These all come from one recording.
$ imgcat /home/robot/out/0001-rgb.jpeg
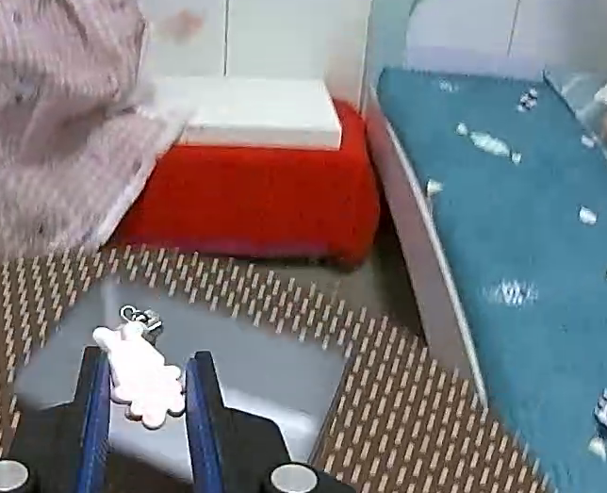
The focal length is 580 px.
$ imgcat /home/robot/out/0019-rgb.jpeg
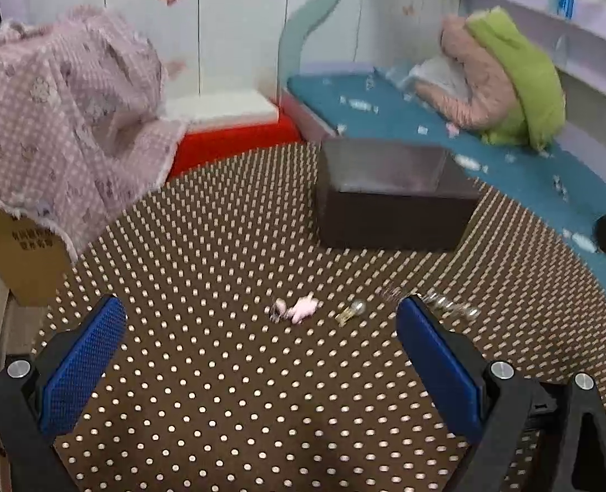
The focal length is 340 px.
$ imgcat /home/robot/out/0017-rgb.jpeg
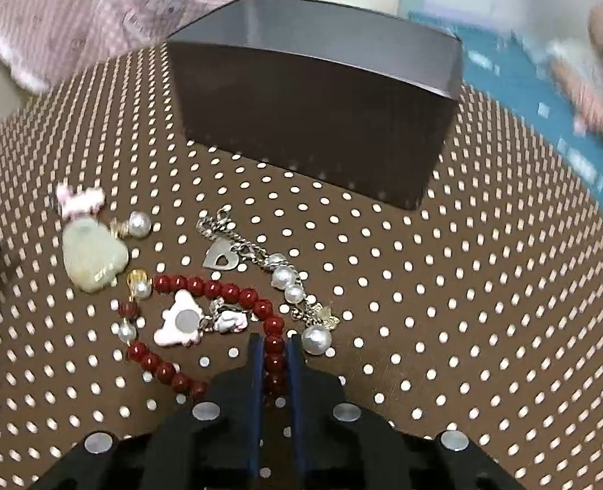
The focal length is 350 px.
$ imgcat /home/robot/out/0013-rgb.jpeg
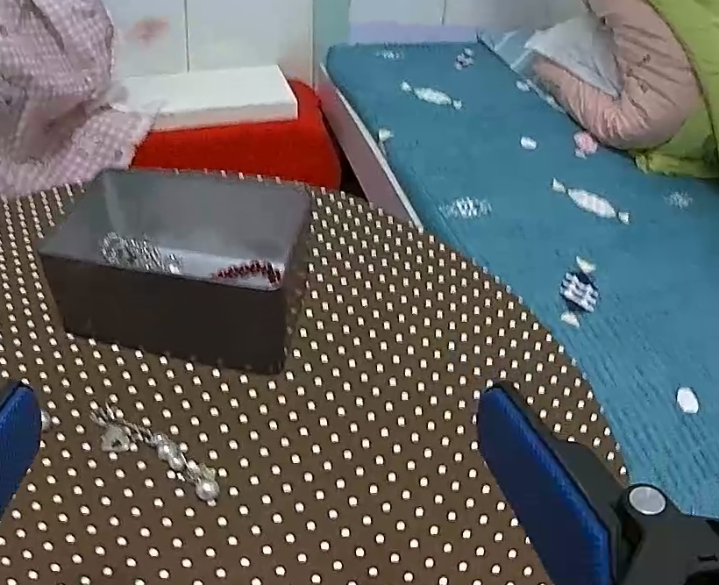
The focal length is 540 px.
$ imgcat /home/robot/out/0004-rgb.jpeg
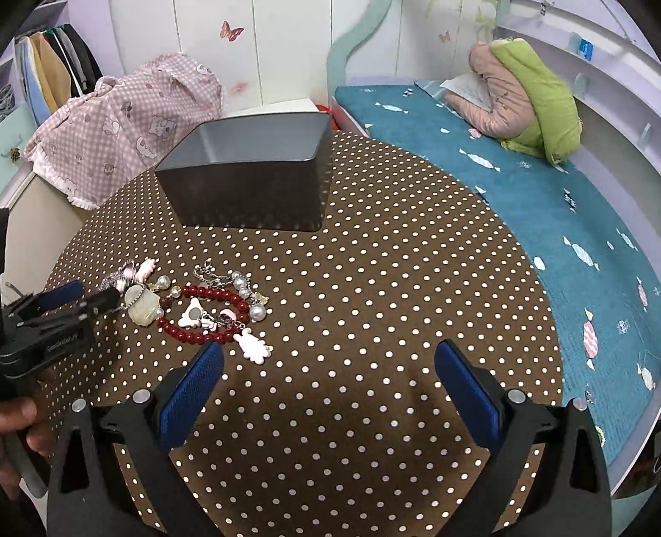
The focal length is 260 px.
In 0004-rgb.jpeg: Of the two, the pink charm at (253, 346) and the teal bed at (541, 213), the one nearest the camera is the pink charm.
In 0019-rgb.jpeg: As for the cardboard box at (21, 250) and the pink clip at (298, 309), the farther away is the cardboard box.
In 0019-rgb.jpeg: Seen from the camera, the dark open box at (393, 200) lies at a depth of 1 ft.
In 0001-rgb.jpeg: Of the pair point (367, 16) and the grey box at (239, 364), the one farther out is point (367, 16).
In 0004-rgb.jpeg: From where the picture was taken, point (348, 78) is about 4 ft away.
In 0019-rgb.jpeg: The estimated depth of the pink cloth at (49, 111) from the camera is 2 ft.
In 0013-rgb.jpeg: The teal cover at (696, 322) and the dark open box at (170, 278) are 3 ft apart.
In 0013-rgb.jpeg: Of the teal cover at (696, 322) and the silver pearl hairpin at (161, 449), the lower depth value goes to the silver pearl hairpin.
